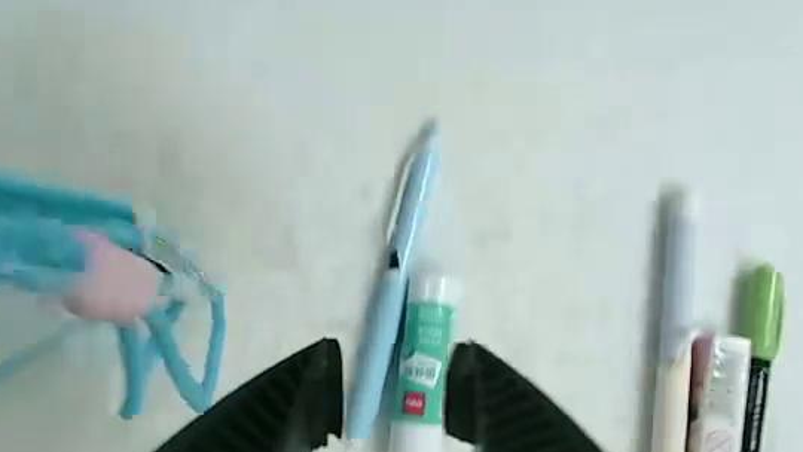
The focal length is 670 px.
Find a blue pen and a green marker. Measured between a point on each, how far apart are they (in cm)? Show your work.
Blue pen: pixel (381, 332), depth ≈ 27.7 cm
Green marker: pixel (762, 293), depth ≈ 27.7 cm
Difference in the image plane ≈ 15.7 cm
Depth difference = 27.7 - 27.7 = 0.0 cm
Total distance = sqrt(difference in the image plane^2 + depth difference^2) = sqrt(15.7^2 + 0.0^2) = 15.7 cm
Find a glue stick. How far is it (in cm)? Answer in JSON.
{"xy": [415, 431], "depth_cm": 27.2}
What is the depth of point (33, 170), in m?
0.30
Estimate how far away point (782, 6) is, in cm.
31.5
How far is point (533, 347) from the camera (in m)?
0.28
